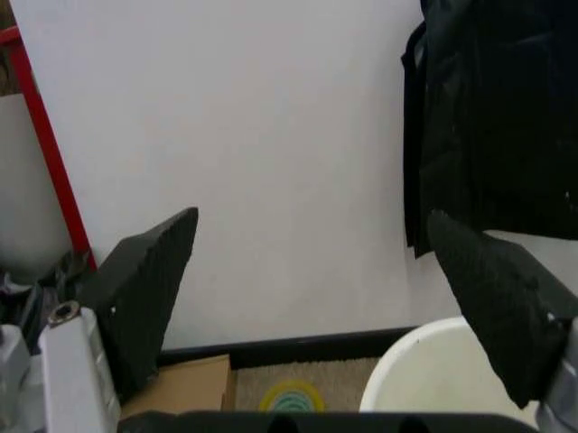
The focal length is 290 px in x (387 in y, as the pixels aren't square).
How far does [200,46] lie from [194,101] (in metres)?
0.07

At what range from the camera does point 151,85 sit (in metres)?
0.50

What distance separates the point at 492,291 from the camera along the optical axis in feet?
0.28

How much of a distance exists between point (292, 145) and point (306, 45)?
12.5 centimetres

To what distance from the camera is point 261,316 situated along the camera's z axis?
63.2 cm

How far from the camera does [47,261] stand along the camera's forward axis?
847 mm

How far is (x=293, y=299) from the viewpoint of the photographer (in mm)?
617

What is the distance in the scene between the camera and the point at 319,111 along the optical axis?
1.643ft

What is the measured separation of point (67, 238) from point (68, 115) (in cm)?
46.3

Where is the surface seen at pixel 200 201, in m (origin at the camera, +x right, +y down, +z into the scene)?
(-0.171, -0.025, 0.556)

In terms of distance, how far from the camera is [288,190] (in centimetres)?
54.5

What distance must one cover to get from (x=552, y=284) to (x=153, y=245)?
0.11m

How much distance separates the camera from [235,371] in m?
0.67

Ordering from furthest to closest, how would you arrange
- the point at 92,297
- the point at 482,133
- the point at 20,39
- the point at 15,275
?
the point at 15,275, the point at 20,39, the point at 482,133, the point at 92,297

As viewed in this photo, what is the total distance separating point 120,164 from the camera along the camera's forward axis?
1.775 ft

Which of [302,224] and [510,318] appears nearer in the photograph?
[510,318]

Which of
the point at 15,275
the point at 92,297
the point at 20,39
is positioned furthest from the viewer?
the point at 15,275

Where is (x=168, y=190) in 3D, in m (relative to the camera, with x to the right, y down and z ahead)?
(-0.231, -0.041, 0.553)

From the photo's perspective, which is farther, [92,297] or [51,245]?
[51,245]

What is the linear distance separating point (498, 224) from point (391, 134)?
237mm

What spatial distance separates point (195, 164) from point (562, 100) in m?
0.59

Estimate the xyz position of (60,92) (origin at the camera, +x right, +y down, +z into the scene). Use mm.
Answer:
(-403, -168, 506)
